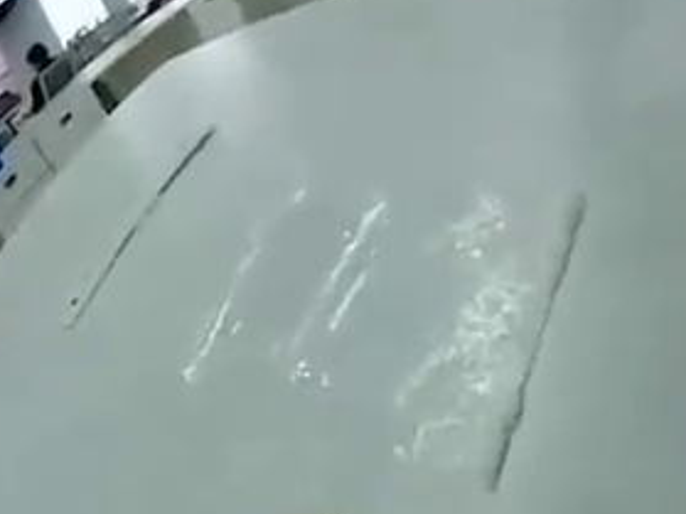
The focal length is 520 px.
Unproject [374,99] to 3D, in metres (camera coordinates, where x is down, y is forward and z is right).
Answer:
(-0.149, 0.483, 0.025)

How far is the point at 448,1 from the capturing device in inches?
24.56

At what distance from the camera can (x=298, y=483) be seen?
0.781 feet

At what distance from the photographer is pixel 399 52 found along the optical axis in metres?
0.546

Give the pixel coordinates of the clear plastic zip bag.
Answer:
(389,316)

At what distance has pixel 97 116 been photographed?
94.76 inches

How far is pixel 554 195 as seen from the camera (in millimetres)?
286

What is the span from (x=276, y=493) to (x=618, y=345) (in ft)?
0.588

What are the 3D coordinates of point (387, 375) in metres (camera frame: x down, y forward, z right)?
(0.058, 0.256, 0.021)

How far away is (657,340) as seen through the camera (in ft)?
0.636

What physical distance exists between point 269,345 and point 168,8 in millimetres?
3604

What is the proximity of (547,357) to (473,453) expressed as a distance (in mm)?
55

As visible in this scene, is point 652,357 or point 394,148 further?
point 394,148

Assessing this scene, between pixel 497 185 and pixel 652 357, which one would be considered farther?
pixel 497 185

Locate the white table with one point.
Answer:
(94, 500)

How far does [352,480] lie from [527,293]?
0.126m

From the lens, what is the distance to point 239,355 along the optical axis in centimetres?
32.1

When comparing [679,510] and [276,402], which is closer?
[679,510]

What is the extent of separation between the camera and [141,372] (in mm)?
364
